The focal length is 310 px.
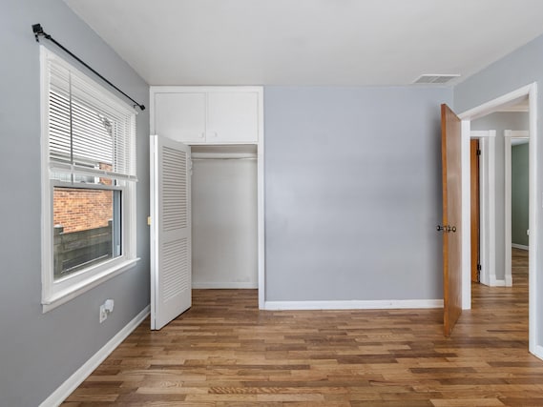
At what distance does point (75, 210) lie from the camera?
7.17 ft

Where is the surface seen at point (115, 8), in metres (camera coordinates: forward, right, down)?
(2.06, -1.03, -1.29)

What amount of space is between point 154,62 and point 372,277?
314 centimetres

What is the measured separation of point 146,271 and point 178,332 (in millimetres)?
775

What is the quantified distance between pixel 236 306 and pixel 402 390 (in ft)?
6.61

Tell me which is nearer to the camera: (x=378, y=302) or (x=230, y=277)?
(x=378, y=302)

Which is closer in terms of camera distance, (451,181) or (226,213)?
(451,181)

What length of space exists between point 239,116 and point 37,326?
2.58 m

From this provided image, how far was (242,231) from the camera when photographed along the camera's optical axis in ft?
14.5

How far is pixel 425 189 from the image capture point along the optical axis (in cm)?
352

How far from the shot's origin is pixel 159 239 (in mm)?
2986

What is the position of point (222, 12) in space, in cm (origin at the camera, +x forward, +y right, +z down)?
(211, -33, -129)

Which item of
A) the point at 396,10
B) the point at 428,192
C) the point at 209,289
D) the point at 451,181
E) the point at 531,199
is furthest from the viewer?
the point at 209,289

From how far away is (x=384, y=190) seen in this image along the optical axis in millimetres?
3518

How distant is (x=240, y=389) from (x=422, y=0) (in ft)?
9.03

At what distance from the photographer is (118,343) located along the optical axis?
2.65 metres

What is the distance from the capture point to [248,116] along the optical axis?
11.4 feet

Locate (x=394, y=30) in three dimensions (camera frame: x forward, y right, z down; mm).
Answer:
(2374, 925, -1299)

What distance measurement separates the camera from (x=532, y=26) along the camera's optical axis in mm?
2310

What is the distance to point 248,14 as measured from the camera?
2137 mm

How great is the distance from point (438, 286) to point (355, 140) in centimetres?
189

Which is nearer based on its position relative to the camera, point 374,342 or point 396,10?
point 396,10

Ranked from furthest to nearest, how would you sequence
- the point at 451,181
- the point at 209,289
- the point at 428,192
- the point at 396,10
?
the point at 209,289
the point at 428,192
the point at 451,181
the point at 396,10
